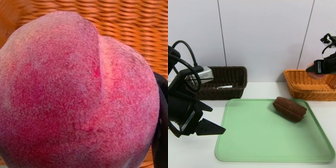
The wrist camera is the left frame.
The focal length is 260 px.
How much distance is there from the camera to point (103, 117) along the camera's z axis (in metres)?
0.08

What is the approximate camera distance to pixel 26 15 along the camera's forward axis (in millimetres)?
288

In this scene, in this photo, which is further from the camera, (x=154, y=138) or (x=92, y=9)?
(x=92, y=9)

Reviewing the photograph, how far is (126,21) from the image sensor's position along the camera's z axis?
295 mm

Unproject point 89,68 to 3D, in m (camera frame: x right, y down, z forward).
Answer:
(0.001, -0.005, 0.080)

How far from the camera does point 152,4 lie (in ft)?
0.90

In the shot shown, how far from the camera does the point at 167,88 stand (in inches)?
4.40

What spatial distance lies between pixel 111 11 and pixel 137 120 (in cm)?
21.7

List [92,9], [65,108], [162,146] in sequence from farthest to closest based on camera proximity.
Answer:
[92,9], [162,146], [65,108]

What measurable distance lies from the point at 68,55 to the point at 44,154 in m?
0.03

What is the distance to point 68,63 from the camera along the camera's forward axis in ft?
0.26

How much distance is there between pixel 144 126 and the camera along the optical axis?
0.297ft

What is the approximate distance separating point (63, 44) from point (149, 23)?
23.4 cm

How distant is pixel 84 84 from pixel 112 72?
1.2 cm

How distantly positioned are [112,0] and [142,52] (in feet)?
0.22

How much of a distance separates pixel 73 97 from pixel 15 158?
3.1cm

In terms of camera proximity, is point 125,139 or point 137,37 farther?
point 137,37

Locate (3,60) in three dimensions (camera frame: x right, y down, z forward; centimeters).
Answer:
(-2.8, -0.8, 8.7)

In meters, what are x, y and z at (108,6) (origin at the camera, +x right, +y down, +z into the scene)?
(0.024, -0.082, 0.280)

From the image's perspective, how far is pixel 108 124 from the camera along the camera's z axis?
81 millimetres

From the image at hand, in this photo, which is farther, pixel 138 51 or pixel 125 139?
pixel 138 51

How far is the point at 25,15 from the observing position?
0.945 ft

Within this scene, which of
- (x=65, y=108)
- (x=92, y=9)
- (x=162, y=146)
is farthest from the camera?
(x=92, y=9)
